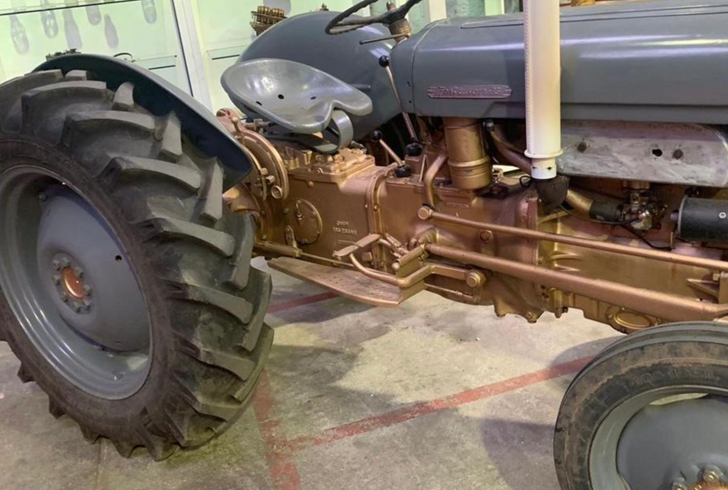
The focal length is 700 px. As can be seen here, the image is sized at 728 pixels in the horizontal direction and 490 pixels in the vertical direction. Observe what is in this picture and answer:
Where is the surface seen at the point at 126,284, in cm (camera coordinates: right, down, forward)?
(-65, 11, 195)

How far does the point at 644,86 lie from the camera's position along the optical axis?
134cm

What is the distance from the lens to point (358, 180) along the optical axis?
213 cm

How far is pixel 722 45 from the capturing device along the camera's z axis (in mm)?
1246

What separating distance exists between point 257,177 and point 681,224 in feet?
4.50

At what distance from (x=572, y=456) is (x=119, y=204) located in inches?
45.6

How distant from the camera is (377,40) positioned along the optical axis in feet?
8.73

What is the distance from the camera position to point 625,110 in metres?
1.39

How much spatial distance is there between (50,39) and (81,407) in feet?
10.8

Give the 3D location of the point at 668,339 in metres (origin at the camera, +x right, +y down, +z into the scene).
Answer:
(0.52, 0.16, 1.18)

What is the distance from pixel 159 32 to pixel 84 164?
3209 mm

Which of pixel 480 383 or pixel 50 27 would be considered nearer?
pixel 480 383

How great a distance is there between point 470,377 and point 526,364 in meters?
0.20

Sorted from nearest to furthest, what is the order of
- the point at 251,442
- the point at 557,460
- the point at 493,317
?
the point at 557,460
the point at 251,442
the point at 493,317

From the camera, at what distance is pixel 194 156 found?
6.09ft

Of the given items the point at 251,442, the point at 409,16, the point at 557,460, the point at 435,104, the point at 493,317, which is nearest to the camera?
the point at 557,460

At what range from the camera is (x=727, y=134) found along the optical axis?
1.33m

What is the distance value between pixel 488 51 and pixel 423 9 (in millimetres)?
3094

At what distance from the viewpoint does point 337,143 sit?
7.08 feet

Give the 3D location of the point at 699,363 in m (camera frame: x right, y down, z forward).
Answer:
(0.56, 0.20, 1.14)

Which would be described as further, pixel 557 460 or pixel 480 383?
pixel 480 383

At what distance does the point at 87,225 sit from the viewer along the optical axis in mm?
1965

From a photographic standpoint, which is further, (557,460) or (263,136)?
(263,136)
